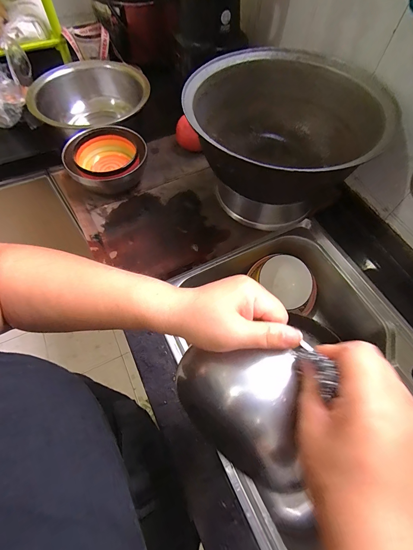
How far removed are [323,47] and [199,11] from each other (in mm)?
315

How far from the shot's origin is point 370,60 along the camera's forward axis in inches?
19.92

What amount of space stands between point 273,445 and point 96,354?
1.181 metres

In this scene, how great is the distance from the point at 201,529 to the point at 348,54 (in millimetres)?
852

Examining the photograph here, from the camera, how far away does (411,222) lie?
0.556 meters

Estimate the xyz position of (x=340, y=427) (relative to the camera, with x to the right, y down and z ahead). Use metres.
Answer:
(0.075, 0.085, 0.154)

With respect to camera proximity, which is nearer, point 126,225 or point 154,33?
point 126,225

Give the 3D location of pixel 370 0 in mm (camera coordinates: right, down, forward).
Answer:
(281, -470, 472)

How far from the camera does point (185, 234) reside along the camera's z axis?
60.8 centimetres

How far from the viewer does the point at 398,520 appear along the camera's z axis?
0.134m

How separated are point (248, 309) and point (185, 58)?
0.792 m

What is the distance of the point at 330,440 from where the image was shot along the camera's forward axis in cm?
15.5

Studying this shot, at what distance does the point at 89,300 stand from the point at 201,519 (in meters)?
0.379

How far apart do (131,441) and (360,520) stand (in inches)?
10.51

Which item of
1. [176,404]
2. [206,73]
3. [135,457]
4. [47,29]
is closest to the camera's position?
[135,457]

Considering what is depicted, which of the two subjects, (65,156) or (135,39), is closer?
(65,156)

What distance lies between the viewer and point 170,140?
731 mm

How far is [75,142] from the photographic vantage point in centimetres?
61.7

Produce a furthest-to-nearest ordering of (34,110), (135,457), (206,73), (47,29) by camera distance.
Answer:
(47,29)
(34,110)
(206,73)
(135,457)

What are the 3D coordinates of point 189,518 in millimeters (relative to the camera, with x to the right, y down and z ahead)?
(-26, 364, 412)

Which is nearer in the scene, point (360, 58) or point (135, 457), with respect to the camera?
point (135, 457)

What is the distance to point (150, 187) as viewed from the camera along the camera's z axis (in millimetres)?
652

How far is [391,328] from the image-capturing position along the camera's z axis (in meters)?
0.543
